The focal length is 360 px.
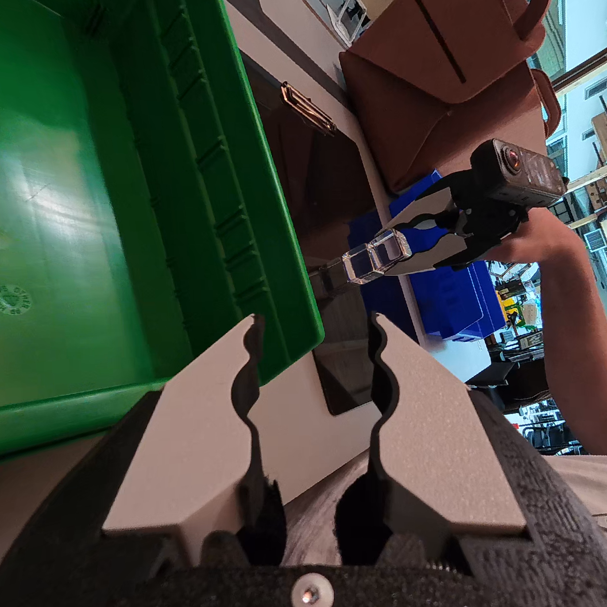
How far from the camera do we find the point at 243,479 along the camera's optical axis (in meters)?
0.066

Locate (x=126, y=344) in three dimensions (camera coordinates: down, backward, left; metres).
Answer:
(0.027, -0.216, 0.105)

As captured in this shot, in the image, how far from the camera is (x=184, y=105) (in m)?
0.258

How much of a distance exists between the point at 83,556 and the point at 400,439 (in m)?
0.062

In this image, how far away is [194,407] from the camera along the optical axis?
0.086m

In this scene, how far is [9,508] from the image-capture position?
0.489ft

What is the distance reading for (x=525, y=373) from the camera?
134.10 inches

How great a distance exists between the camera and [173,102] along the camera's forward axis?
0.855ft

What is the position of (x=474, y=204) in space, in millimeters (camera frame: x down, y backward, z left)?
(-99, -385, -182)

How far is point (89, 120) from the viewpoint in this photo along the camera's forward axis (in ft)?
0.856

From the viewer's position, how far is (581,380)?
418 mm

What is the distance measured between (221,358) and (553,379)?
0.502 meters

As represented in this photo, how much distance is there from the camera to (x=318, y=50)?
0.701m

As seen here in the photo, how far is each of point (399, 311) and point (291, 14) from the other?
20.45 inches

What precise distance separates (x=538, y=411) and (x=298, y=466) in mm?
5520

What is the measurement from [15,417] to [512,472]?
15.4 cm

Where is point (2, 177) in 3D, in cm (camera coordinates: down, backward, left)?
(-6.2, -20.5, 15.6)
